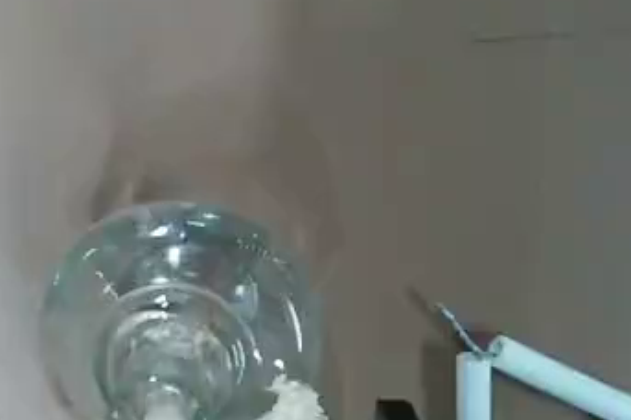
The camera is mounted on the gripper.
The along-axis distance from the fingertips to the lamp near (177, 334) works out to 5cm.
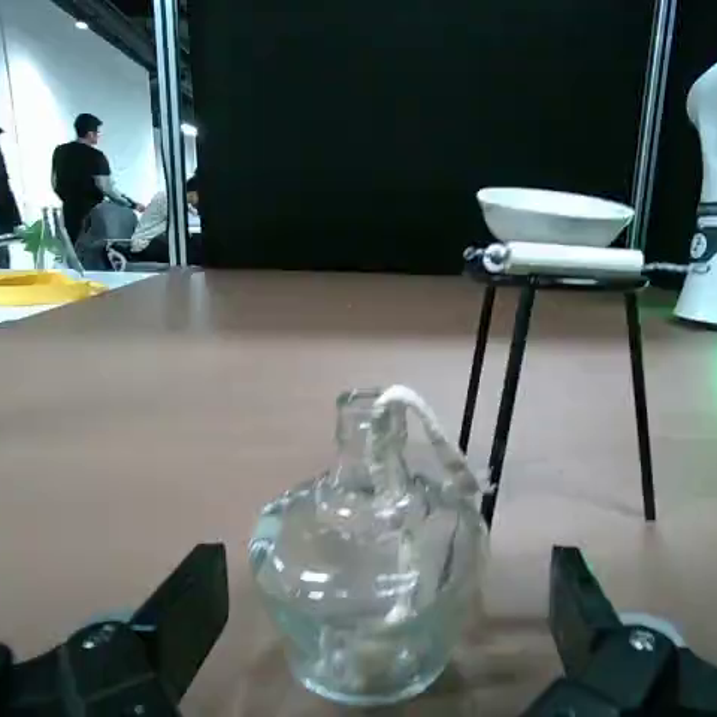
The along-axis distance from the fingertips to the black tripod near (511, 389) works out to 8cm.
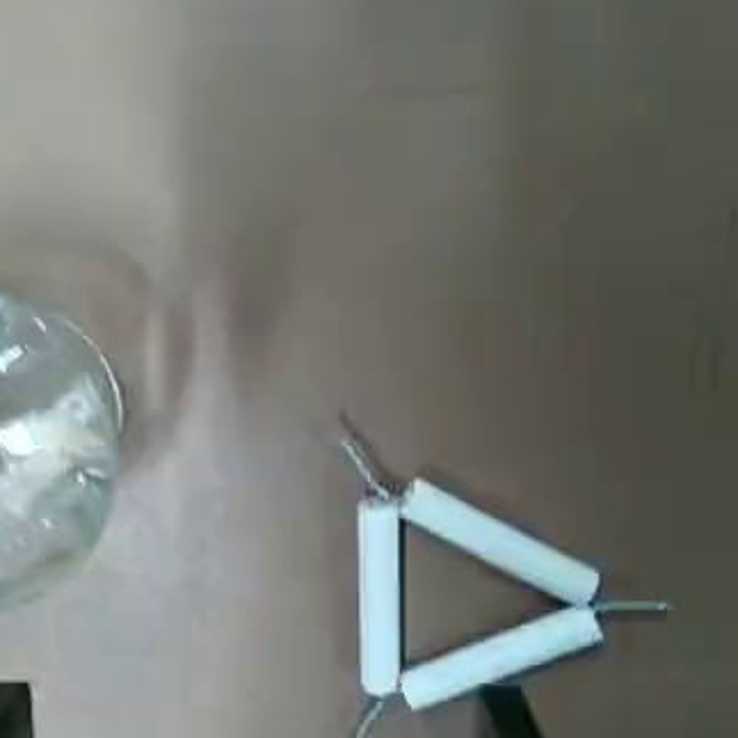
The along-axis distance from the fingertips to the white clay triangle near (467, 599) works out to 9cm.
